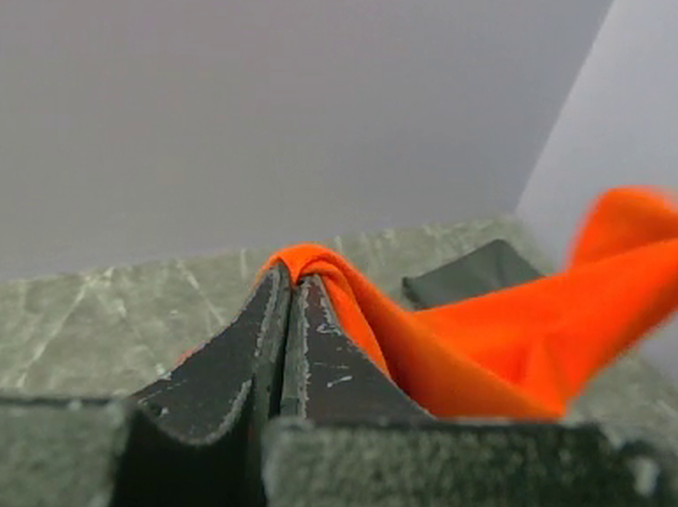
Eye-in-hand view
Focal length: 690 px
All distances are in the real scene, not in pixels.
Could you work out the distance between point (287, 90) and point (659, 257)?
About 52 centimetres
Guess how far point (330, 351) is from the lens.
About 10 centimetres
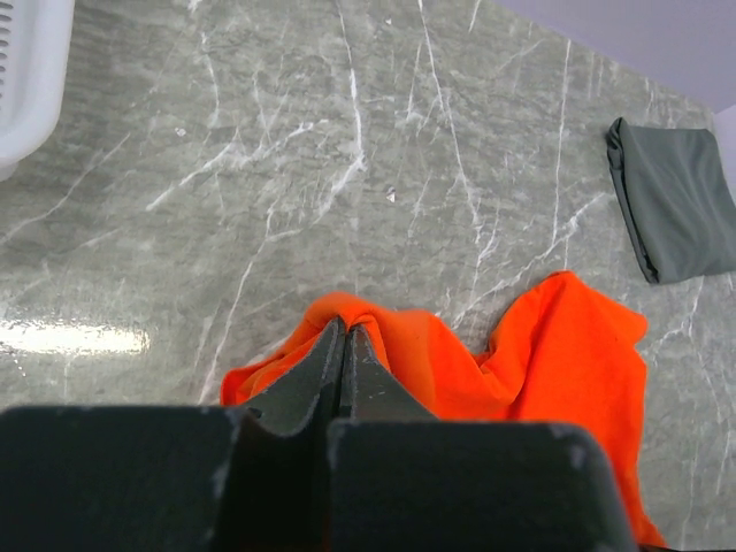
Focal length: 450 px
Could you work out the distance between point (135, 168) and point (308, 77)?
About 17 centimetres
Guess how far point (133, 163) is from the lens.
About 31 centimetres
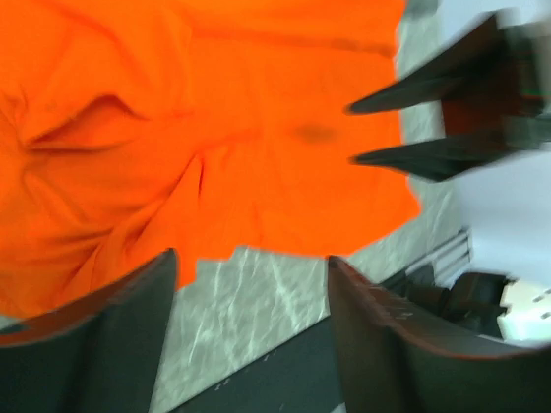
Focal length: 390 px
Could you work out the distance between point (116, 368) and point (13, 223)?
About 21 centimetres
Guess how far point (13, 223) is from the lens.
About 24 centimetres
